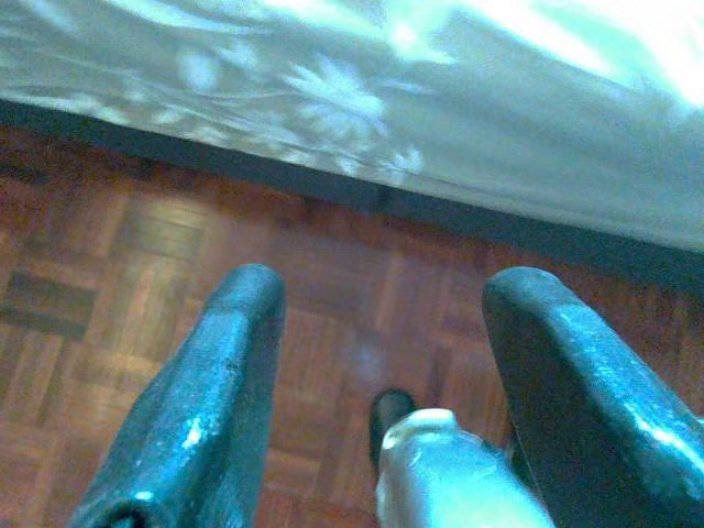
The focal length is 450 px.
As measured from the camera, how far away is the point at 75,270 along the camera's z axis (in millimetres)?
676

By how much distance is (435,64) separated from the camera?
1.028 ft

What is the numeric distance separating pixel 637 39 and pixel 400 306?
0.470m

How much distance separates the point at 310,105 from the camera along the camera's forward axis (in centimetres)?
39.3

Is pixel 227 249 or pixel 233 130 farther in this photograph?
pixel 227 249

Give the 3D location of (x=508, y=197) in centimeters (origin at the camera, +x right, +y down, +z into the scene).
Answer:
(16.3, -6.8, 46.5)

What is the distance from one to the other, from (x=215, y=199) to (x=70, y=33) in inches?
13.26

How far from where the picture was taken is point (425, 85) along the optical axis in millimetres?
334

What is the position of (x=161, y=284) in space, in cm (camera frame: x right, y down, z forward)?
(-29.8, 3.5, 67.5)

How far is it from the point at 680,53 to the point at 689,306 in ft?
1.837

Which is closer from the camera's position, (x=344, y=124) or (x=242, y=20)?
(x=242, y=20)

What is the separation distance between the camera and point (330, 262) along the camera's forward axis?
68.5 cm

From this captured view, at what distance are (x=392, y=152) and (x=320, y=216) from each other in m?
0.273

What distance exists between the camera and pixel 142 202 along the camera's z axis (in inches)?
27.13

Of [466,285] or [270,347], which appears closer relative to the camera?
[270,347]

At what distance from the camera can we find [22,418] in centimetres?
64.9

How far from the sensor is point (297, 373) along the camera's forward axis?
26.14 inches
